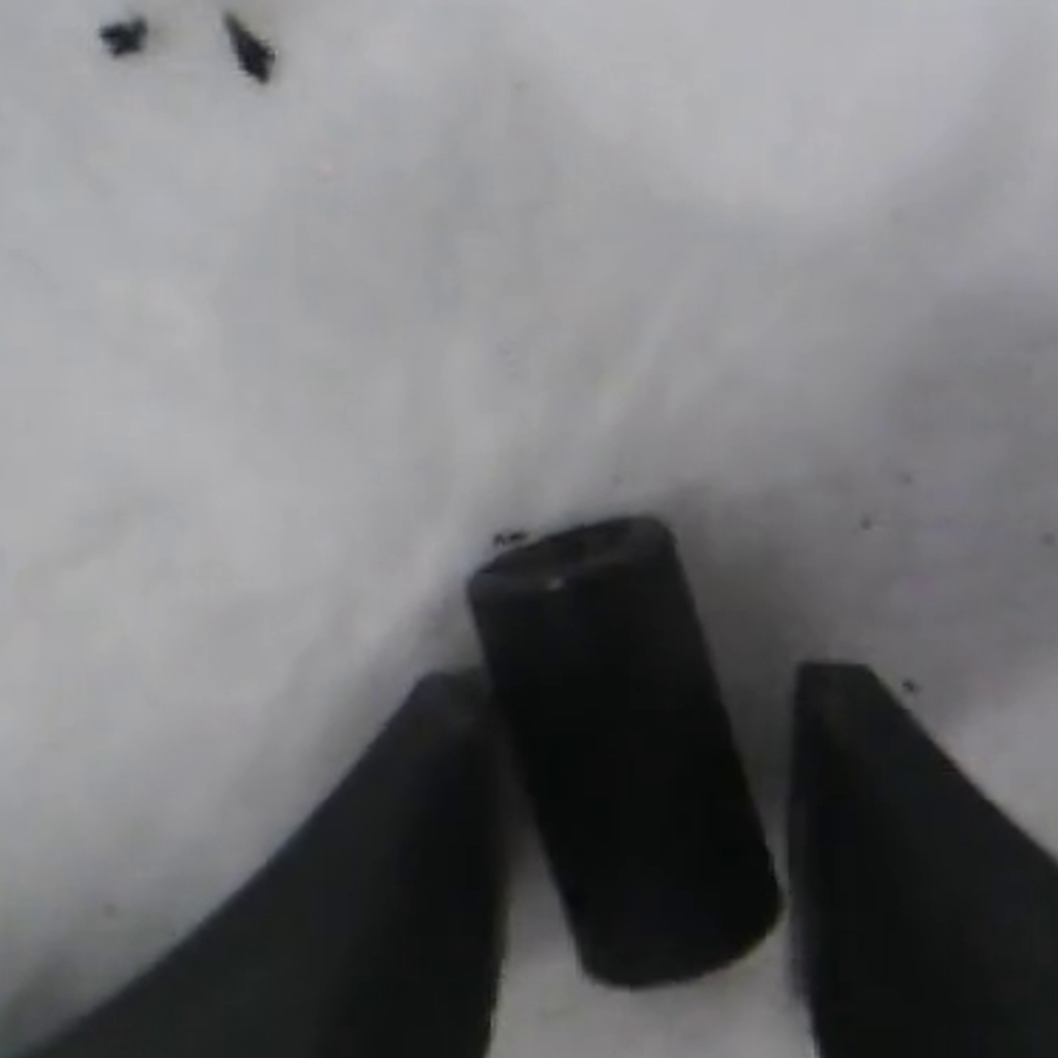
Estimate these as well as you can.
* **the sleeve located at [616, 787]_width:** 0.7 inches
